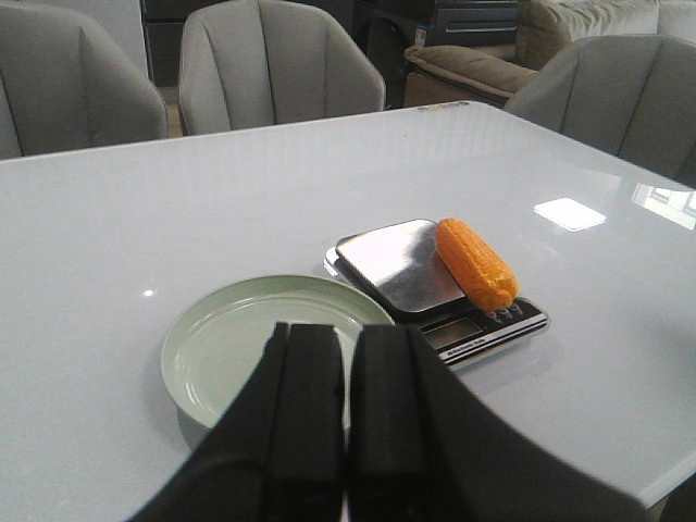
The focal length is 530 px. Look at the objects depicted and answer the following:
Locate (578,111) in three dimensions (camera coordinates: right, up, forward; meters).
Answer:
(0.503, 0.275, 1.179)

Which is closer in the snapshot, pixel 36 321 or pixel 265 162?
pixel 36 321

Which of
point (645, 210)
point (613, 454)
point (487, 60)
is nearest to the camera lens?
point (613, 454)

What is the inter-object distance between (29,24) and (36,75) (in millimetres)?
94

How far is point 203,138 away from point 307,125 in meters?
0.20

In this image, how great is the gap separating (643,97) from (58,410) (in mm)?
1203

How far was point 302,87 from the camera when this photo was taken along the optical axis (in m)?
1.28

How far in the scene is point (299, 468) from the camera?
2.86 inches

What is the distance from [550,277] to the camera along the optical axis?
0.61 meters

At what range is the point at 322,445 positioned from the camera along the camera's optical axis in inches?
3.02

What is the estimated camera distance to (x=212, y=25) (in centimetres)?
117.5

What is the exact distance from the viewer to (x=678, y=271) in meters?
0.64

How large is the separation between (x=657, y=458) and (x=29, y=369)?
19.83 inches

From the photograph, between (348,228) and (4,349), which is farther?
(348,228)

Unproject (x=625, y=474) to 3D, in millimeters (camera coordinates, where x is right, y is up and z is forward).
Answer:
(203, -175, 395)

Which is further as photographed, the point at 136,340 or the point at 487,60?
the point at 487,60

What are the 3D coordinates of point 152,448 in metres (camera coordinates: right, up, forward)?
(-0.141, -0.152, 0.385)

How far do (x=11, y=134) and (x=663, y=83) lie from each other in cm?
130.5

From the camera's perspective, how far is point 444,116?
3.608ft

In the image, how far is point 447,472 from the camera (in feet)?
0.22

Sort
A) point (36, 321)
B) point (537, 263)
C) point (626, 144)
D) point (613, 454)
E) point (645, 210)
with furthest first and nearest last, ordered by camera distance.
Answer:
1. point (626, 144)
2. point (645, 210)
3. point (537, 263)
4. point (36, 321)
5. point (613, 454)

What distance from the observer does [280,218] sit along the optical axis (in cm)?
69.2

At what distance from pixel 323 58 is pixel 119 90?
473 millimetres
